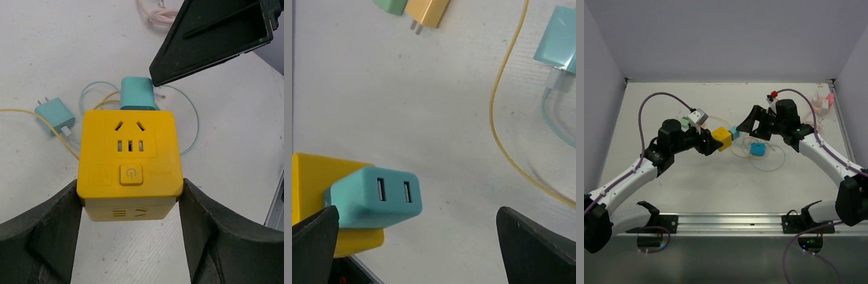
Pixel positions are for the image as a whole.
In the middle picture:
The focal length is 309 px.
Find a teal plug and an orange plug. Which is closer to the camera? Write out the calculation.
Teal plug: pixel (377, 198), depth ~ 15.4 cm
Orange plug: pixel (431, 5), depth ~ 32.9 cm
Compare the depths: 15.4 < 32.9
Closer to the camera: teal plug
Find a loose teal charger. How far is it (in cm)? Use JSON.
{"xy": [575, 41], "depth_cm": 22.5}
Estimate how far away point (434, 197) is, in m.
0.39
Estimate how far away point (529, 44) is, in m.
0.28
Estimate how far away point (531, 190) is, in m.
0.29
